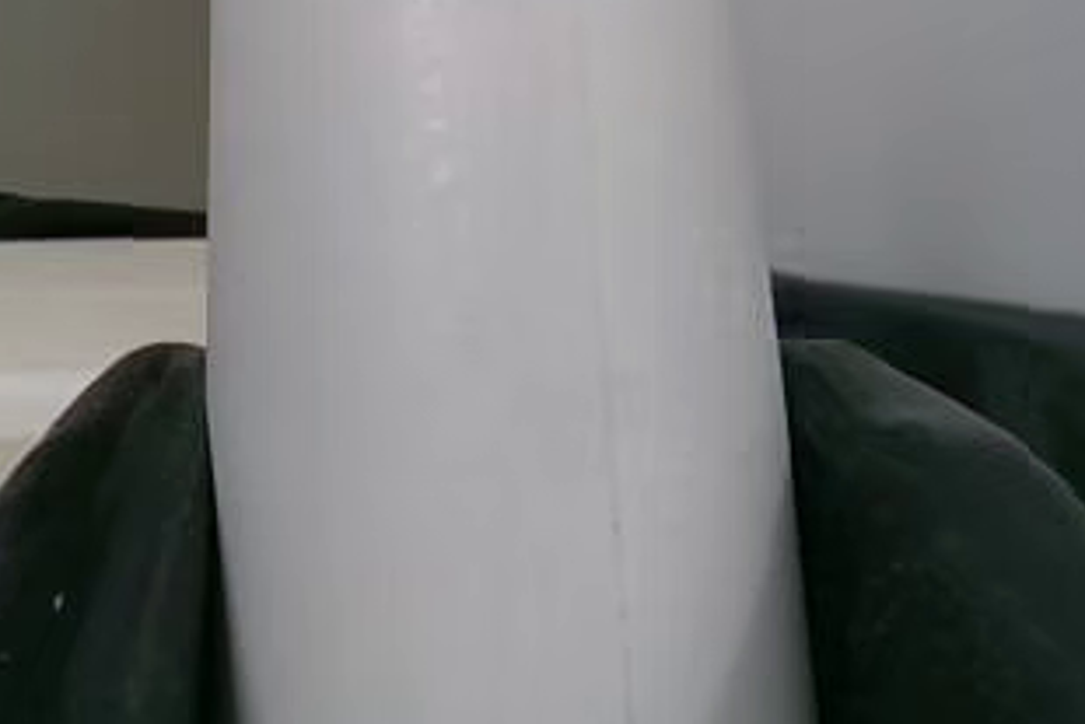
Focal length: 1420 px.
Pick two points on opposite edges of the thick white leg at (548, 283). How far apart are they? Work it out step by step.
Actual size ≈ 3.0 cm
Edge pixels: (215, 283), (764, 283)
Size in pixels = 764 - 215 = 549 px
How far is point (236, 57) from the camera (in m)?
0.08
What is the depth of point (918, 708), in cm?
6.1
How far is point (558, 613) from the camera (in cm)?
6.7
